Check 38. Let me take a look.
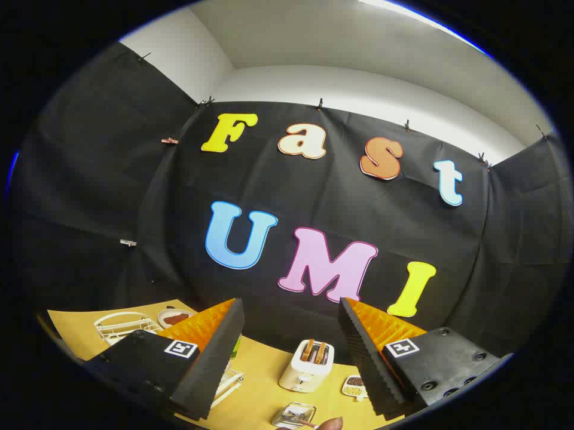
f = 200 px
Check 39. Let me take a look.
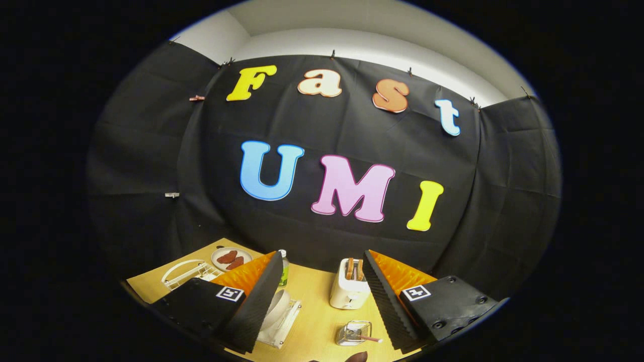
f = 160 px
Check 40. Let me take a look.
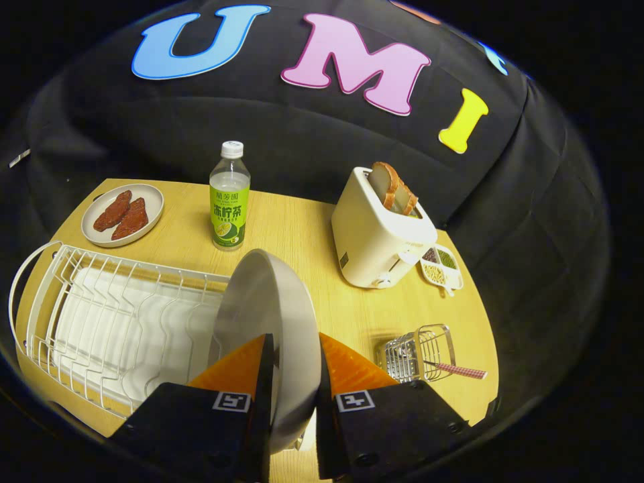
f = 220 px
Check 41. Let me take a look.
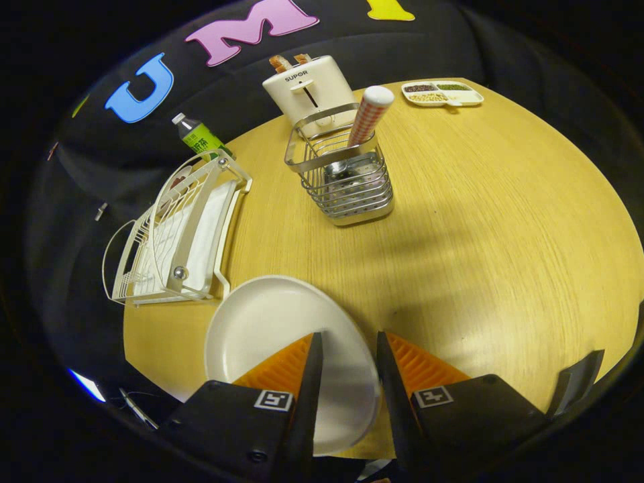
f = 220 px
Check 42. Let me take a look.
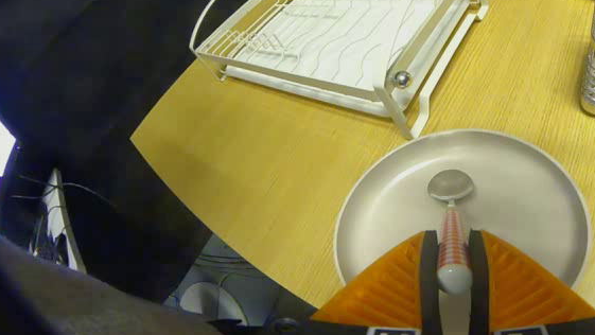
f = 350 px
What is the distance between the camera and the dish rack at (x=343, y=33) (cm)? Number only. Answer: 45.5
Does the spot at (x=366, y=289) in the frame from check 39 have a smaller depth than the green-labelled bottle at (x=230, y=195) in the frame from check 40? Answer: No
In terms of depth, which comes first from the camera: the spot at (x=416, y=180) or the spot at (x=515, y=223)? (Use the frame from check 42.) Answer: spot at (x=515, y=223)
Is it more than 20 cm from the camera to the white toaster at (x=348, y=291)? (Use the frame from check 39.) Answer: Yes
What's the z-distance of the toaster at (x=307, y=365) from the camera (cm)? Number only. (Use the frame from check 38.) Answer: 37.2
